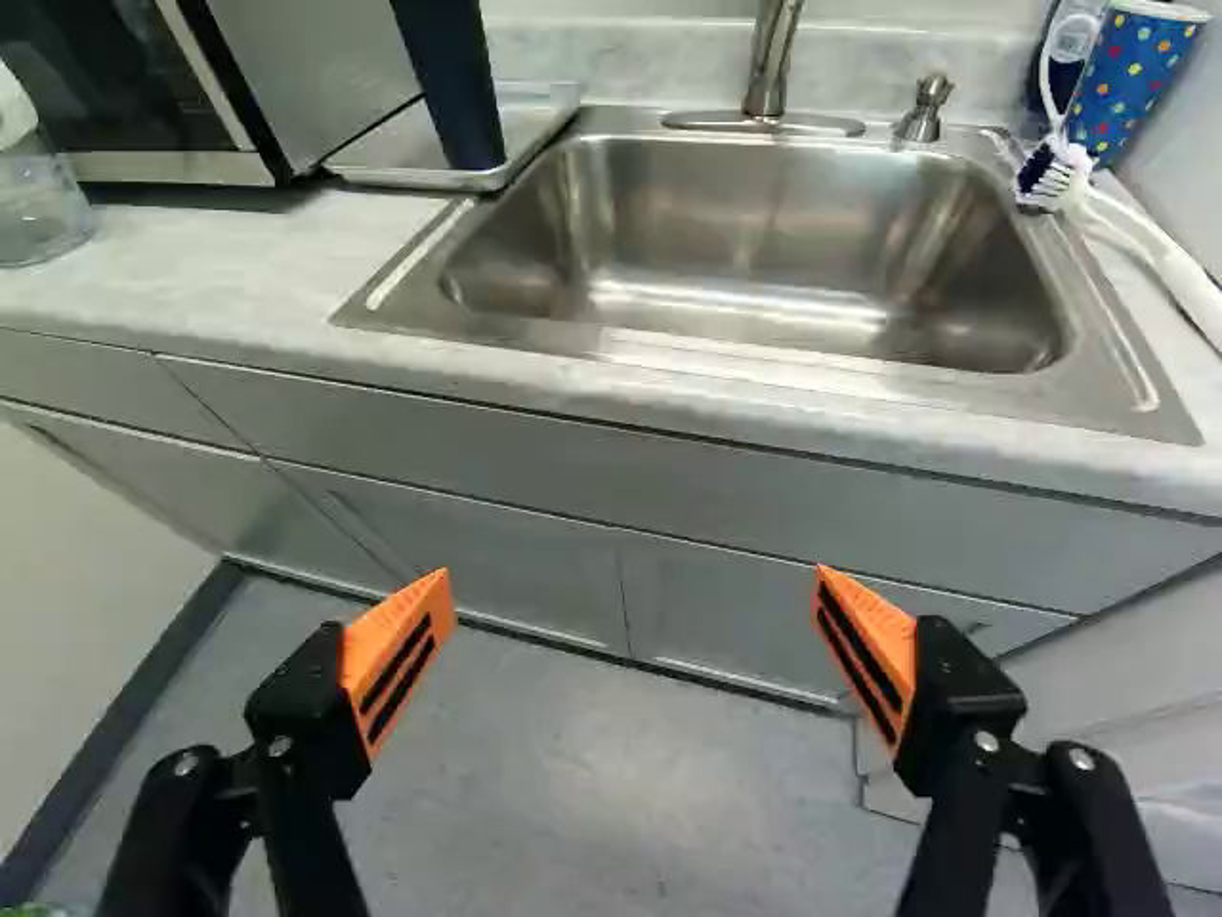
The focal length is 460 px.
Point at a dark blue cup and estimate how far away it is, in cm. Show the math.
Position in the image: (451, 81)
Edges: (423, 88), (490, 75)
Span in pixels = sqrt((490 - 423)**2 + (88 - 75)**2) = 68 px
True span ~ 7.2 cm
Depth = focal length * true span / span in pixels = 460 * 7.2 / 68 = 48.7 cm
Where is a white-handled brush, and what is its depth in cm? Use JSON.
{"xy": [1053, 176], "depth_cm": 40.8}
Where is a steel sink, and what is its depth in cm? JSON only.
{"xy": [764, 249], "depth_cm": 66.5}
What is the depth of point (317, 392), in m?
0.400
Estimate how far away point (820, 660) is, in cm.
71.2
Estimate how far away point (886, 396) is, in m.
0.307
